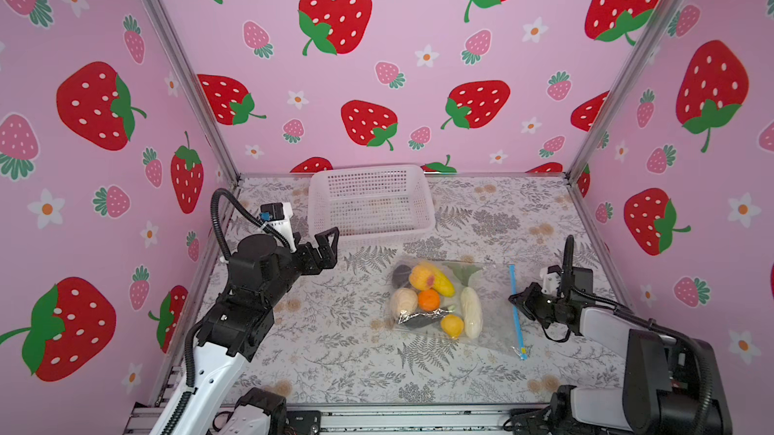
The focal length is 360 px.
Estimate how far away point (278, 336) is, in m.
0.893
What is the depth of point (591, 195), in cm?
120.3
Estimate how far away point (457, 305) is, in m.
0.922
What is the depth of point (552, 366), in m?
0.841
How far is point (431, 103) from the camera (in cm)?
107.5
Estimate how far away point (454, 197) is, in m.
1.185
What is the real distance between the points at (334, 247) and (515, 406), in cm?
53.3
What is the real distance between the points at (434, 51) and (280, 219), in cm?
63.1
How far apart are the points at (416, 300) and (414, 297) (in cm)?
1.2
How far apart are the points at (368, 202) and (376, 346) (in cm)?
45.9
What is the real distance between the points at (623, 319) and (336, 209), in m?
0.804
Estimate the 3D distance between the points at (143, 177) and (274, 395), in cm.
57.0
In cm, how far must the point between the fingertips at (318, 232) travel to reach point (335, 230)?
5.2
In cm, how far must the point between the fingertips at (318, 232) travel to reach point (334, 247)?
7.2
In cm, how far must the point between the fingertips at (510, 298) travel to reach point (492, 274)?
8.7
